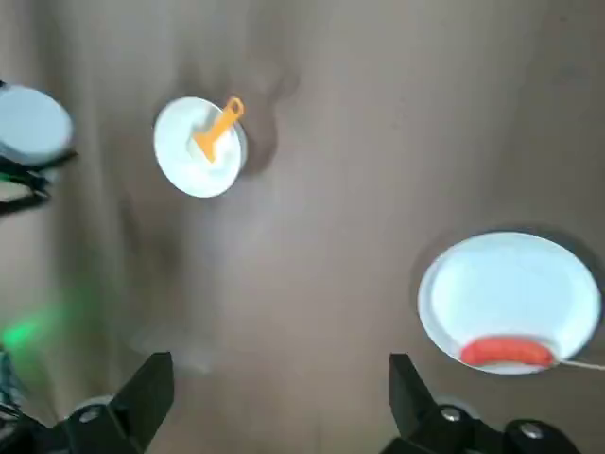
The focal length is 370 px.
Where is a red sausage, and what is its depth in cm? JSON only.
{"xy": [492, 349], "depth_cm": 43.1}
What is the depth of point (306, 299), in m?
0.516
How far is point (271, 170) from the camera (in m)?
0.471
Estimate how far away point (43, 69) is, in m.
0.526
